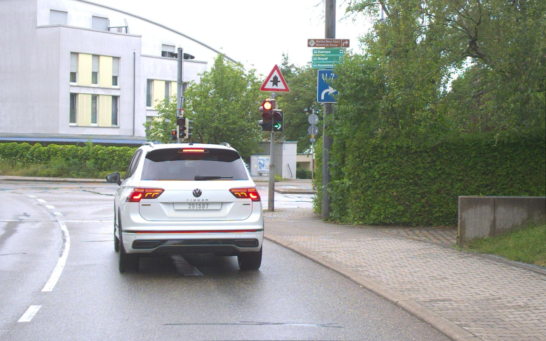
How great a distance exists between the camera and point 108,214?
80.1ft

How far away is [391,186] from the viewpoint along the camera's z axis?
65.2 ft

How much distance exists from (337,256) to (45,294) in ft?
16.6

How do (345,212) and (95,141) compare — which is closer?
(345,212)

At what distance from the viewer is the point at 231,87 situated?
54.7 m

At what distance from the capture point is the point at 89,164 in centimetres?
5708

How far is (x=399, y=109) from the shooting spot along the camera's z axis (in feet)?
68.0

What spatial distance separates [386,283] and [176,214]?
258 centimetres

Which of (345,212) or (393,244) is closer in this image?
(393,244)

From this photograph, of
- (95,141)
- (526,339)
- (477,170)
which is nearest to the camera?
(526,339)

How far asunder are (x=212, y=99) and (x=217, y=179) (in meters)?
41.4

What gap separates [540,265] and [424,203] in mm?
7635

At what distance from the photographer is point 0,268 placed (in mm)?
13044

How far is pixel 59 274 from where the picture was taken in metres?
12.3

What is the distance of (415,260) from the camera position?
13463 mm

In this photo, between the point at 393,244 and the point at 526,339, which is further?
the point at 393,244

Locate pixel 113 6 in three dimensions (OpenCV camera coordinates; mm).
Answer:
(-11742, -11866, 72391)

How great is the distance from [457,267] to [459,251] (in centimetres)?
171

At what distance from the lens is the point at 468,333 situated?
8171mm

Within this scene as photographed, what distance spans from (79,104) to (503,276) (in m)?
58.0

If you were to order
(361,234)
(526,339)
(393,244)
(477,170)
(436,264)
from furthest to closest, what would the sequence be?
(477,170) → (361,234) → (393,244) → (436,264) → (526,339)

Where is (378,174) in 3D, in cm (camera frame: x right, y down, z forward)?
(221, 15, 1998)

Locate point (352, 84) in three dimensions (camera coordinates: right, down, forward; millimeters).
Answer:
(1719, -1734, 20636)
